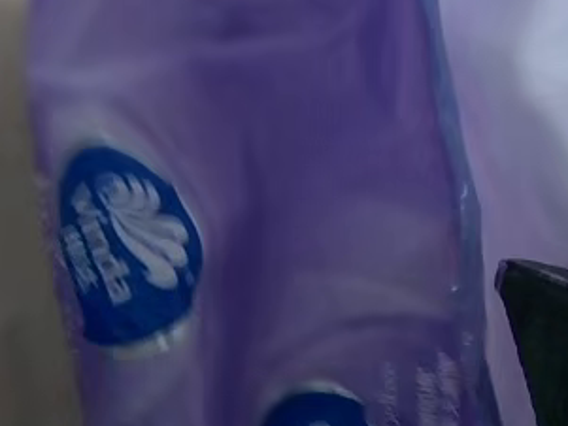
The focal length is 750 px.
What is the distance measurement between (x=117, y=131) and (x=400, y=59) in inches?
1.69

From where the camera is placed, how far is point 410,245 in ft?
0.339

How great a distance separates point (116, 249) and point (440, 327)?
1.62 inches

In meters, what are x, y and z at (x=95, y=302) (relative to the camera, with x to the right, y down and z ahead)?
(-0.023, 0.011, 0.089)

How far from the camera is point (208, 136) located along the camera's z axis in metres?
0.101

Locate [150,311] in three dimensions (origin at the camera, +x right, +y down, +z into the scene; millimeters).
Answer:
(-16, 12, 89)

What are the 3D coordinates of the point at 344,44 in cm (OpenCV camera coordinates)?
(0.9, -2.5, 11.1)

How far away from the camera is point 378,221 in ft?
0.344

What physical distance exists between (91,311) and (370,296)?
3.6cm

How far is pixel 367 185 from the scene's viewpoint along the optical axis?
10.7 centimetres

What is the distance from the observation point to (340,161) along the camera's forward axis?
0.355 ft

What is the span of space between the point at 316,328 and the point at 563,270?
0.031 metres

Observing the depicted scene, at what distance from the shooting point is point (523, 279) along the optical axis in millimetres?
101

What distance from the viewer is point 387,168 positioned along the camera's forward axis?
0.108m

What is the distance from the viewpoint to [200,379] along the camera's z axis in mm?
90

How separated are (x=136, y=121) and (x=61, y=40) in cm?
1.6

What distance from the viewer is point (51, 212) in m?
0.091
